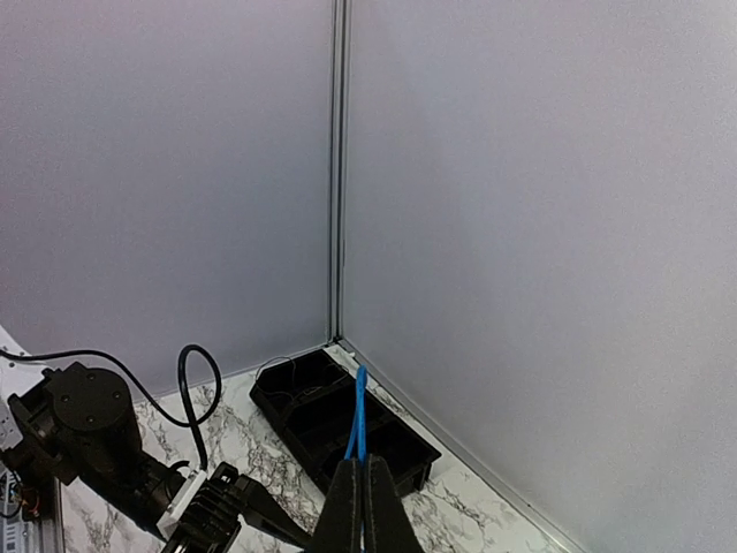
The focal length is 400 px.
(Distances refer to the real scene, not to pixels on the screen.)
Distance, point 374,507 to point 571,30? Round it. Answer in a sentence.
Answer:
distance from point 374,507 to point 571,30 is roughly 52 cm
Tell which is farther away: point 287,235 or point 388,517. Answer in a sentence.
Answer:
Of point 287,235 and point 388,517, the one with the larger depth is point 287,235.
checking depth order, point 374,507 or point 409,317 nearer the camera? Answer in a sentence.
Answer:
From the camera's viewpoint, the closer of point 374,507 and point 409,317 is point 374,507.
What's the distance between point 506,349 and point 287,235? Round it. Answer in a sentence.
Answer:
A straight line from point 506,349 to point 287,235 would be 54 cm long.
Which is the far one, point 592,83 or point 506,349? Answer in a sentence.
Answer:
When point 592,83 and point 506,349 are compared by camera distance, the farther is point 506,349.
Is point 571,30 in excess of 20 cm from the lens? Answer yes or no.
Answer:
yes
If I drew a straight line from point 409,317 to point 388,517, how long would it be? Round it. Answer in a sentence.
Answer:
Measured in 3D, the distance from point 409,317 to point 388,517 is 72 cm.
